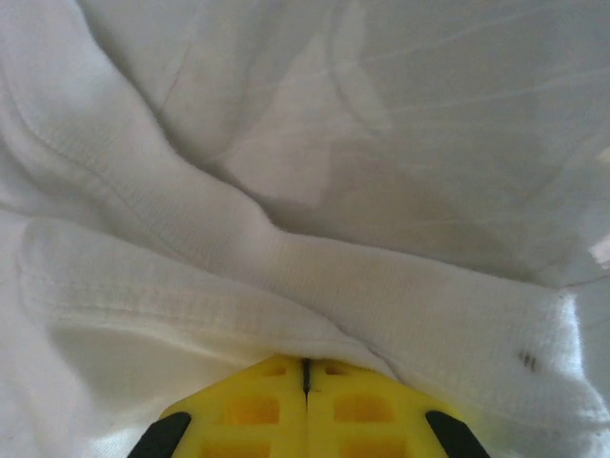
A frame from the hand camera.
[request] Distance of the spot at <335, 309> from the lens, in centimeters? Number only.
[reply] 8.2
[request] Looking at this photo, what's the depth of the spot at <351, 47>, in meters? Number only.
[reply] 0.060
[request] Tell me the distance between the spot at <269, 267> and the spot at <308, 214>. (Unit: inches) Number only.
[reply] 0.6
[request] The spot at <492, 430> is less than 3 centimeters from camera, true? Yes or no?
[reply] no
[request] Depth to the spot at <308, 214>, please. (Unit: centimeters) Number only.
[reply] 7.6
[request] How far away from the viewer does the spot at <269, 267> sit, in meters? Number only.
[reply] 0.084
